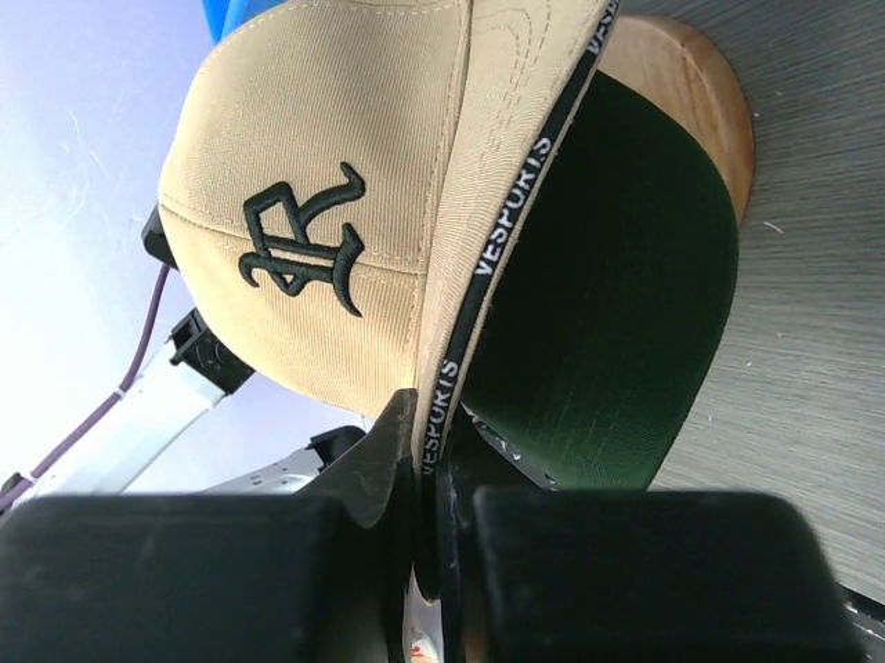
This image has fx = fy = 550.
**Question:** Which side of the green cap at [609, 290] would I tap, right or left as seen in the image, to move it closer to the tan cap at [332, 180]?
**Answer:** Right.

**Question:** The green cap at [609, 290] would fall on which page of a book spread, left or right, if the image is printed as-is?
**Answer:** Right.

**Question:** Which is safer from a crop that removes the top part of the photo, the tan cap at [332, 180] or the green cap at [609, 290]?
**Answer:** The green cap.

